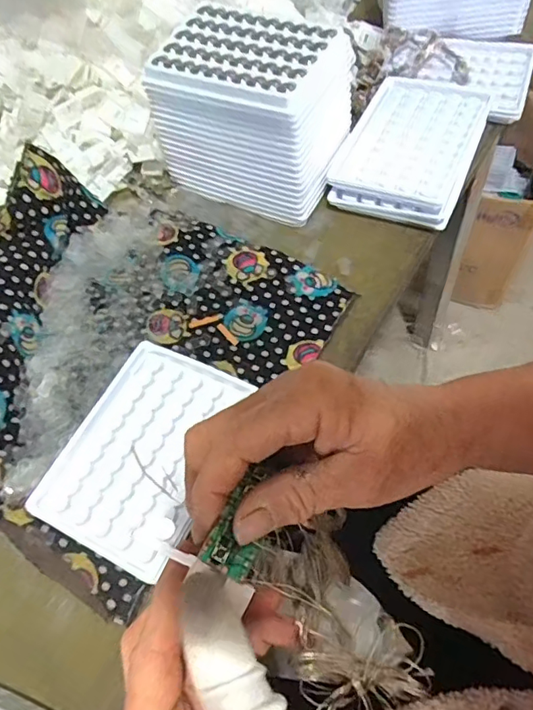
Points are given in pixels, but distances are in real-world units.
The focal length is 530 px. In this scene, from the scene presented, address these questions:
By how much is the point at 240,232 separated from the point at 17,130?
240mm

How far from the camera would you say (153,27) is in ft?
1.520

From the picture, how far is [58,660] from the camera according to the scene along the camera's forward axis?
11.38 inches

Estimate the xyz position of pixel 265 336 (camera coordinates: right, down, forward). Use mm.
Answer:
(0, -13, 375)

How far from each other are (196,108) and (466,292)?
2.917 feet

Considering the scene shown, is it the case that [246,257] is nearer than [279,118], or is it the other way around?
[279,118]

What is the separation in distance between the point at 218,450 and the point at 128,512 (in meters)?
0.126

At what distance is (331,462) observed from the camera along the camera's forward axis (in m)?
0.218

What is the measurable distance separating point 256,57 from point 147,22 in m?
0.148

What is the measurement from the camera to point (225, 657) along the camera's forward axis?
18.4cm

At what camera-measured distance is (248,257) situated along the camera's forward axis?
0.412 m

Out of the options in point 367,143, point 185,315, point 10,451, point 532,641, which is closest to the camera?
point 532,641

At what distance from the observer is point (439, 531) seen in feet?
1.385

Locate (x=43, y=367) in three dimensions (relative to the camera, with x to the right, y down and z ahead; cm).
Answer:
(-15.8, 0.9, 37.5)

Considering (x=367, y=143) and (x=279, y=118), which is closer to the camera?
(x=279, y=118)

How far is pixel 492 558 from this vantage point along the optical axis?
0.399 meters

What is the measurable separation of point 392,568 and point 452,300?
859 mm

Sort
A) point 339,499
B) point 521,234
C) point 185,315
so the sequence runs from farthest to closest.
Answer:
1. point 521,234
2. point 185,315
3. point 339,499

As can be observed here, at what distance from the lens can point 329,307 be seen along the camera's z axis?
0.379 metres

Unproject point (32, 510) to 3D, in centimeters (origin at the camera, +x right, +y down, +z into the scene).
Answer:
(-14.0, 9.3, 31.3)

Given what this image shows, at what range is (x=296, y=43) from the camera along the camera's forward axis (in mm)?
383

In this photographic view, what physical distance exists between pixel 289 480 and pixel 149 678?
0.089 metres

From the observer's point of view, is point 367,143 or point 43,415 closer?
point 43,415
